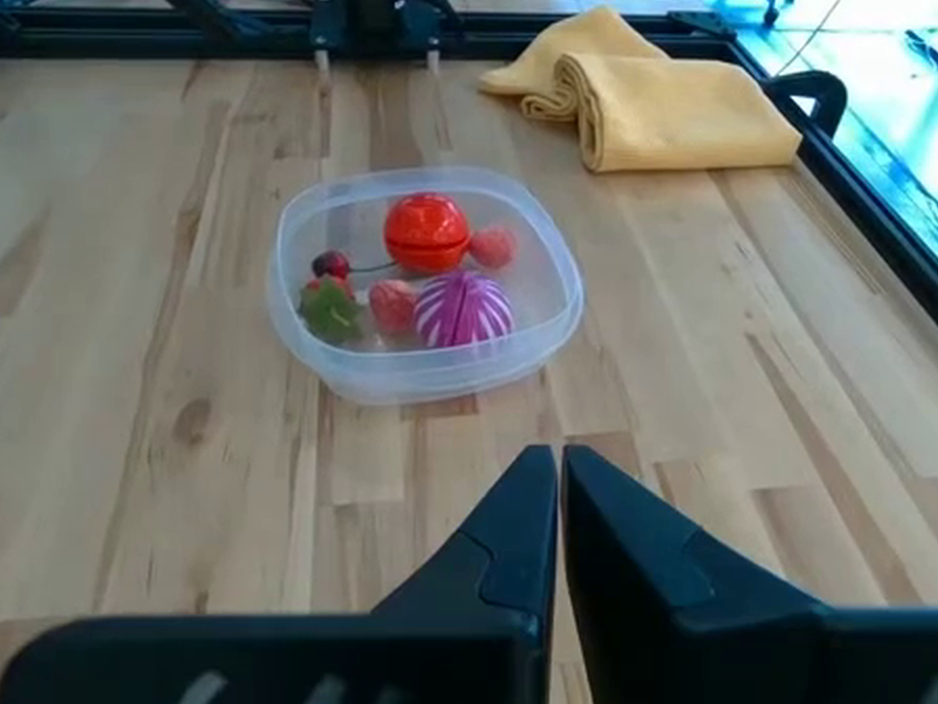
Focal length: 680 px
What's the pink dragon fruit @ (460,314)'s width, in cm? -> 5.2
